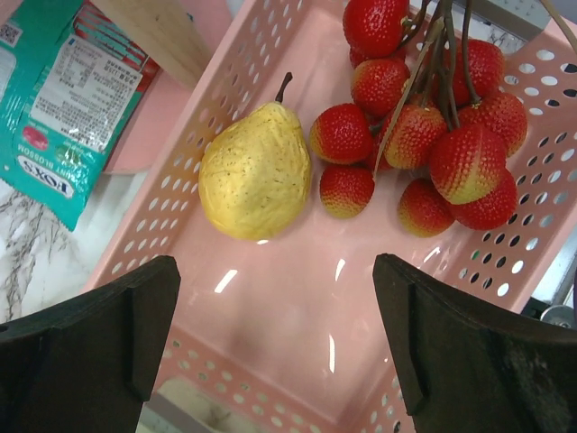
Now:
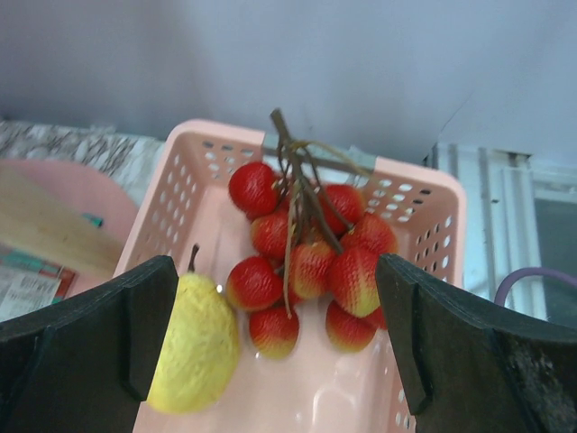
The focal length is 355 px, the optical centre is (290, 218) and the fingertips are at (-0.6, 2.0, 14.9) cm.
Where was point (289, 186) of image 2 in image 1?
[425, 25]
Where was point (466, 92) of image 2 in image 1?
out of view
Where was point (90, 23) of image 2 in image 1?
out of view
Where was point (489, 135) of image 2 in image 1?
out of view
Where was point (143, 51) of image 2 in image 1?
out of view
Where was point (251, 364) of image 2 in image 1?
[313, 216]
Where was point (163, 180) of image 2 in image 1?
out of view
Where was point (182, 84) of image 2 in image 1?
out of view
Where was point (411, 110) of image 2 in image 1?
out of view
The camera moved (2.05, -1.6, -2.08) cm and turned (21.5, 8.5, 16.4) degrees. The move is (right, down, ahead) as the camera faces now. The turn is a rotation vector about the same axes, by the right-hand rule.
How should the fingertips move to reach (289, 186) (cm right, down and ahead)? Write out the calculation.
Same point in image 1: (425, 25)
Lens distortion: small
Without the rotation = (425, 25) rotated by (-21.5, -8.5, -16.4) degrees = (322, 159)
Parallax in x = 322 - 289 = 33 px
Pixels from centre = 322 - 290 = 32 px
Depth = (focal length * move right - pixels from centre * move ahead) / parallax = (355 * 2.05 - 32 * (-2.08)) / 33 = (727.75 - (-66.56)) / 33 = 794.31 / 33 = 24.1 cm
Right of the camera = (x - centre x) * depth / focal length = (289 - 290) * 24.1 / 355 = -0.1 cm
Down from the camera = (y - centre y) * depth / focal length = (186 - 218) * 24.1 / 355 = -2.2 cm
Offset = (right, down, depth) - fingertips = (-0.1, -2.2, 24.1) - (-0.6, 2.0, 14.9) = (0.5, -4.2, 9.2) cm
Would the fingertips close on that exact spot? no
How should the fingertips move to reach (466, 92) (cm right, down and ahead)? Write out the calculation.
Same point in image 1: out of view, so can't triangulate
Depth by eye ≈ 27.4 cm
Right of the camera = (x - centre x) * depth / focal length = (466 - 290) * 27.4 / 355 = 13.6 cm
Down from the camera = (y - centre y) * depth / focal length = (92 - 218) * 27.4 / 355 = -9.7 cm
Offset = (right, down, depth) - fingertips = (13.6, -9.7, 27.4) - (-0.6, 2.0, 14.9) = (14.2, -11.7, 12.5) cm
Would the fingertips close on that exact spot? no
